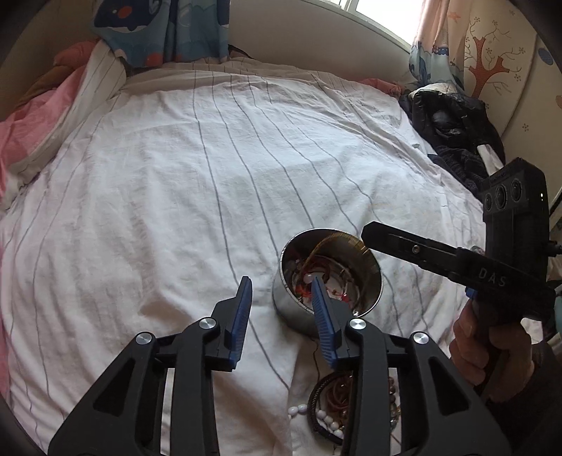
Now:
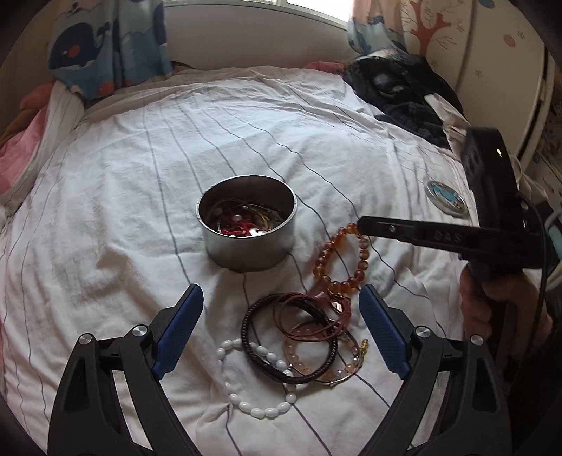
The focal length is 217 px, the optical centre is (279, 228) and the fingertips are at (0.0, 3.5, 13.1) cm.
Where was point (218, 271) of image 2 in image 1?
[293, 340]
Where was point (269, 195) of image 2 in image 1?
[348, 253]
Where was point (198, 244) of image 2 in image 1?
[266, 296]
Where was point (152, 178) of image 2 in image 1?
[209, 194]
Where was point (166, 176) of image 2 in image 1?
[226, 196]
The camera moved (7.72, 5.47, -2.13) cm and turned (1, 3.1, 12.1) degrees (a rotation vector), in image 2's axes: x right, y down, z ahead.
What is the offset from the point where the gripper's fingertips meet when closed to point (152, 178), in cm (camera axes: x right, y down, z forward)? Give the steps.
Match in image 1: (209, 194)
Lens distortion: too large to triangulate
Depth by eye ≈ 26.5 cm
Right of the camera ≈ -18.0 cm
Down from the camera ≈ -7.1 cm
From the fingertips = (right, down, depth) - fingertips = (-18.0, -7.1, 26.5) - (0.0, 3.5, 13.1) = (-18.0, -10.6, 13.4) cm
Is that point where the fingertips would close? no
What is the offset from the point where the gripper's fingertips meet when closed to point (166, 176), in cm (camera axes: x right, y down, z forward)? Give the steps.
Match in image 1: (226, 196)
Lens distortion: too large to triangulate
Depth by eye ≈ 27.5 cm
Right of the camera ≈ -16.2 cm
Down from the camera ≈ -7.5 cm
From the fingertips = (right, down, depth) - fingertips = (-16.2, -7.5, 27.5) - (0.0, 3.5, 13.1) = (-16.2, -11.0, 14.4) cm
Is that point where the fingertips would close? no
